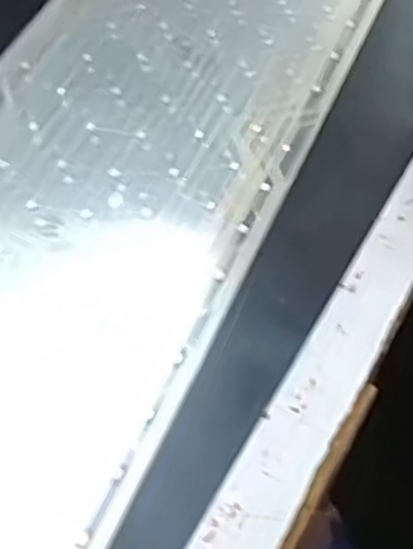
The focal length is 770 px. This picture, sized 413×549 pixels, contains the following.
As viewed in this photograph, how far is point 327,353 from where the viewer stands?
0.24m

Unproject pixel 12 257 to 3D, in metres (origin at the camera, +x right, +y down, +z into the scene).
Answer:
(-0.064, -0.006, 0.258)

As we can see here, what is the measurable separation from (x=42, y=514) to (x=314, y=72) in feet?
0.59

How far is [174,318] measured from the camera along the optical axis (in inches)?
9.69

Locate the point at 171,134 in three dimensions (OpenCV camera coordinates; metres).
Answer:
(-0.013, -0.051, 0.277)

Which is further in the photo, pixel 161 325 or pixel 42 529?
pixel 161 325

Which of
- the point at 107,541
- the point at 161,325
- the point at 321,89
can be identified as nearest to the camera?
the point at 107,541

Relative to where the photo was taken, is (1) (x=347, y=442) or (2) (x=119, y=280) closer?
(1) (x=347, y=442)

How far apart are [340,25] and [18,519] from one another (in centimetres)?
21.2

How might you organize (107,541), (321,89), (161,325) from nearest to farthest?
(107,541), (161,325), (321,89)

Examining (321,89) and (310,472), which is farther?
(321,89)

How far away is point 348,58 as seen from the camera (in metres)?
0.29

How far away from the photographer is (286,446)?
22.8cm

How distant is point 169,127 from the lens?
27.9 centimetres

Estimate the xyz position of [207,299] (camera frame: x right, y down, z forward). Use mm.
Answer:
(1, 8, 248)

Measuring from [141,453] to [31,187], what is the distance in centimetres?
10.1

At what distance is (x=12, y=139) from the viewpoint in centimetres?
27.8

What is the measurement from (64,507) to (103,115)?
136 mm

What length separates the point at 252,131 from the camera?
0.910 feet

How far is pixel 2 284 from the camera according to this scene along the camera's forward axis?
0.836 feet

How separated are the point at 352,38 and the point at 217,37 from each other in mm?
54

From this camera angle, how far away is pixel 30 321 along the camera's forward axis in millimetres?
250

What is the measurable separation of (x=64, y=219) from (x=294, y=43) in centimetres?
11.5
